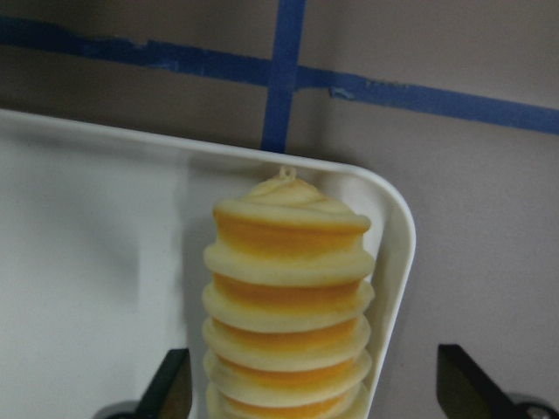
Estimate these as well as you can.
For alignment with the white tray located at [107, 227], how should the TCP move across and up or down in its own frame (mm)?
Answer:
It's 84 mm left and 49 mm up in the gripper's frame.
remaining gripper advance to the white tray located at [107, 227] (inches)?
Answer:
Still 0.5 in.
